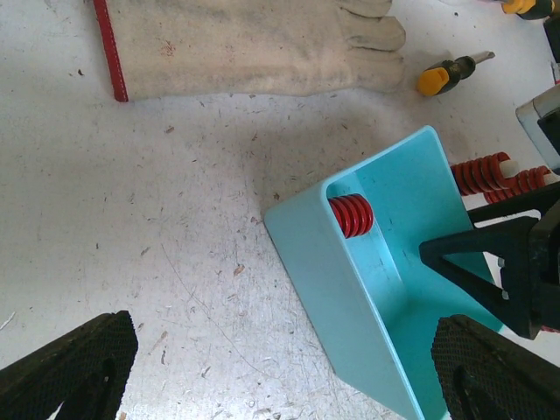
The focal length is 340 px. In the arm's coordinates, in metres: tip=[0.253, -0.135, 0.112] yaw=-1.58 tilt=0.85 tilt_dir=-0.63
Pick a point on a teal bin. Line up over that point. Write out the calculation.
Teal bin: pixel (381, 334)
Going straight down, the gripper lands at: (178, 312)
Offset right in the image ≈ 0.074 m
Offset up in the image ≈ -0.009 m
Image right, in the arm's axes = (cos(yaw), sin(yaw)) = (cos(-1.58), sin(-1.58)) = (-0.009, -1.000)
Image up, in the arm's axes = (-sin(yaw), cos(yaw)) = (1.000, -0.009)
Move = offset right × image right + offset up × image up = 0.074 × (-0.009, -1.000) + (-0.009) × (1.000, -0.009) = (-0.010, -0.074) m
Target = tip + move = (0.253, -0.135) + (-0.010, -0.074) = (0.243, -0.209) m
Length of the move = √((-0.010)² + (-0.074)²) = 0.075 m
Lined up to begin with (within 0.02 m)? 0.075 ≥ 0.02, so no
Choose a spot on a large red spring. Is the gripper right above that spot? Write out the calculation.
Large red spring: pixel (353, 210)
Going straight down, the gripper lands at: (178, 312)
Offset right in the image ≈ 0.101 m
Offset up in the image ≈ 0.063 m
Image right, in the arm's axes = (cos(yaw), sin(yaw)) = (cos(-1.58), sin(-1.58)) = (-0.009, -1.000)
Image up, in the arm's axes = (-sin(yaw), cos(yaw)) = (1.000, -0.009)
Move = offset right × image right + offset up × image up = 0.101 × (-0.009, -1.000) + 0.063 × (1.000, -0.009) = (0.062, -0.102) m
Target = tip + move = (0.253, -0.135) + (0.062, -0.102) = (0.315, -0.237) m
Length of the move = √(0.062² + (-0.102)²) = 0.119 m
Lined up (within 0.02 m)? 0.119 ≥ 0.02, so no
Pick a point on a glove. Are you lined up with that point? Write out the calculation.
Glove: pixel (170, 47)
Going straight down, the gripper lands at: (178, 312)
Offset right in the image ≈ -0.020 m
Offset up in the image ≈ 0.142 m
Image right, in the arm's axes = (cos(yaw), sin(yaw)) = (cos(-1.58), sin(-1.58)) = (-0.009, -1.000)
Image up, in the arm's axes = (-sin(yaw), cos(yaw)) = (1.000, -0.009)
Move = offset right × image right + offset up × image up = -0.020 × (-0.009, -1.000) + 0.142 × (1.000, -0.009) = (0.142, 0.019) m
Target = tip + move = (0.253, -0.135) + (0.142, 0.019) = (0.395, -0.116) m
Length of the move = √(0.142² + 0.019²) = 0.143 m
Lined up (within 0.02 m)? 0.143 ≥ 0.02, so no
